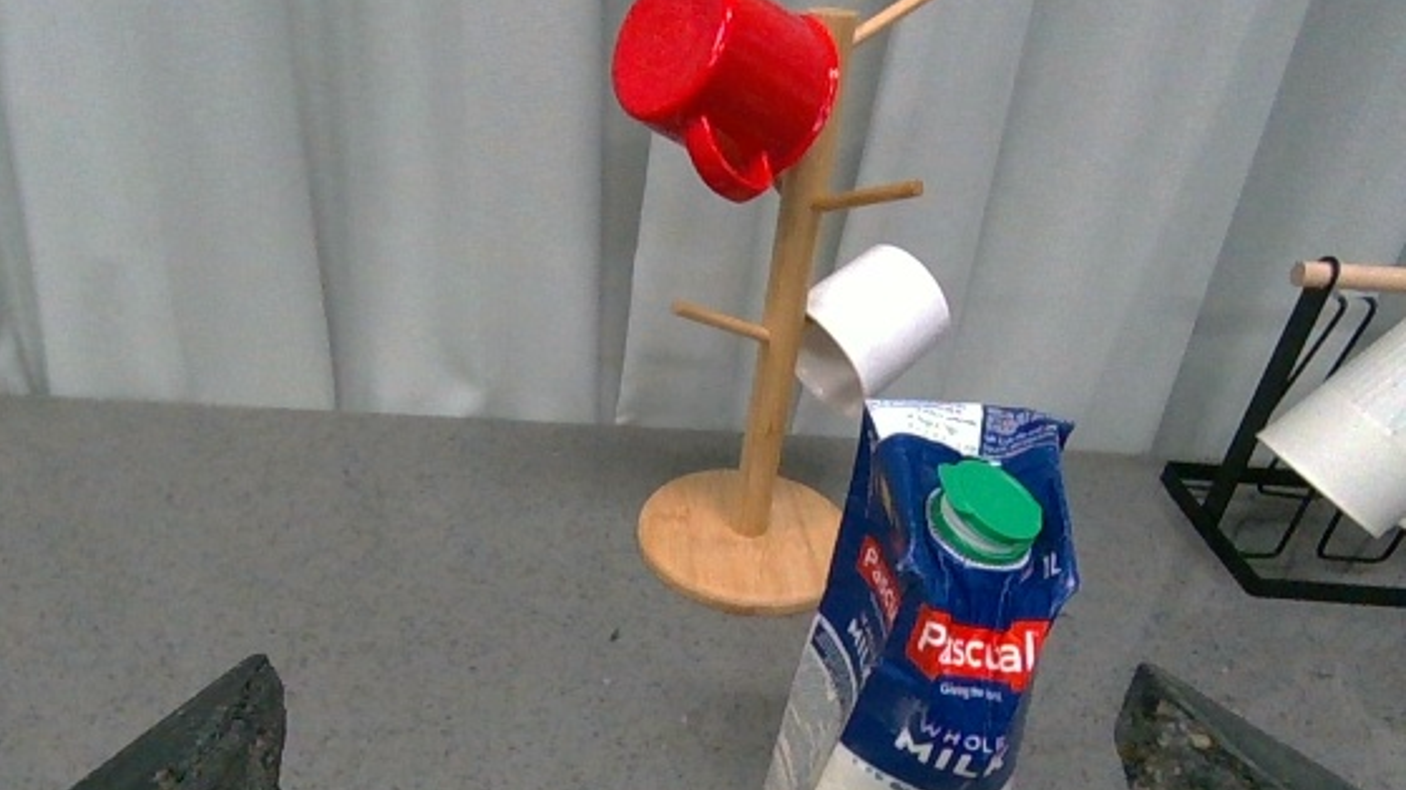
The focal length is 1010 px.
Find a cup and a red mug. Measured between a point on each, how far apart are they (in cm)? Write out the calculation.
Cup: pixel (879, 310), depth ≈ 51.0 cm
Red mug: pixel (728, 71), depth ≈ 38.6 cm
Gap in the image plane ≈ 11.4 cm
Depth gap = 51.0 − 38.6 = 12.4 cm
Distance = √(gap in the image plane² + depth gap²) = √(11.4² + 12.4²) = 16.8 cm
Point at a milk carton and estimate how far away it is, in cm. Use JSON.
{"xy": [949, 584], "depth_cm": 28.7}
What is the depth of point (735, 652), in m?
0.519
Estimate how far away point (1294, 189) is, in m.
0.629
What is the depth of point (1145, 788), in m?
0.096
